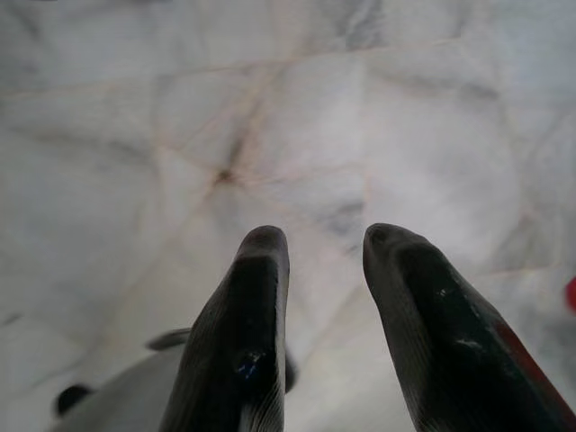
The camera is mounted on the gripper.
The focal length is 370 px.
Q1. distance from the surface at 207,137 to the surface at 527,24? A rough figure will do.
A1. The actual distance between the surface at 207,137 and the surface at 527,24 is close to 76 centimetres.

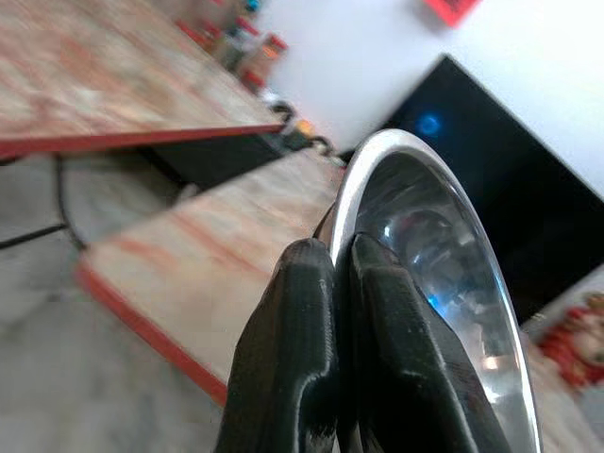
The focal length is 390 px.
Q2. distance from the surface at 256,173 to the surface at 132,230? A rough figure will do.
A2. The actual distance between the surface at 256,173 and the surface at 132,230 is close to 31 centimetres.

